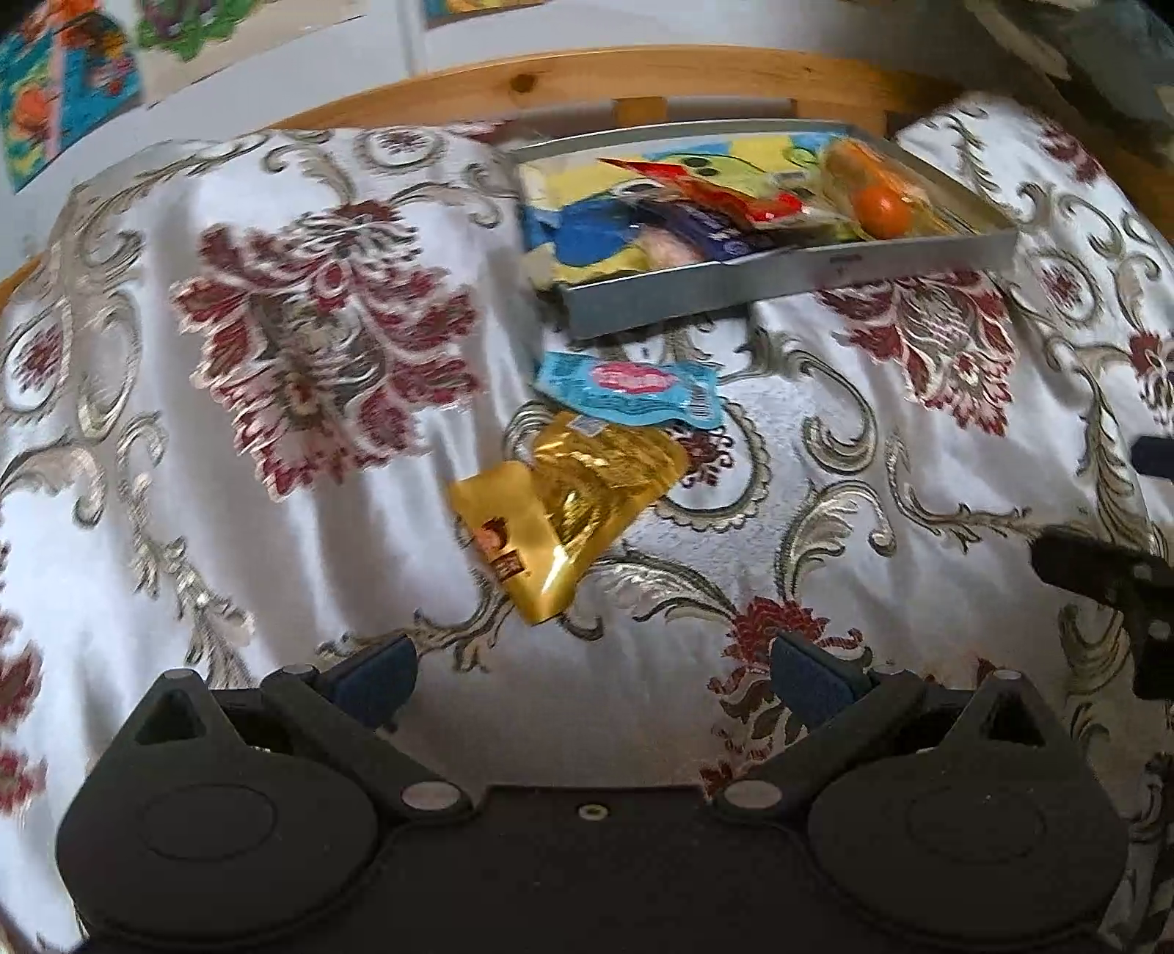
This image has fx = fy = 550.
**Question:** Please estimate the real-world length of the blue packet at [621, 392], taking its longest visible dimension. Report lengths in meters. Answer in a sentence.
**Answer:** That's around 0.089 m.

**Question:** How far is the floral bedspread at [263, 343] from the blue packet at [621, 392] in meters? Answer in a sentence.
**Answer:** I'd say 0.166 m.

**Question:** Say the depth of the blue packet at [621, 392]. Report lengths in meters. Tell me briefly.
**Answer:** Looks like 0.259 m.

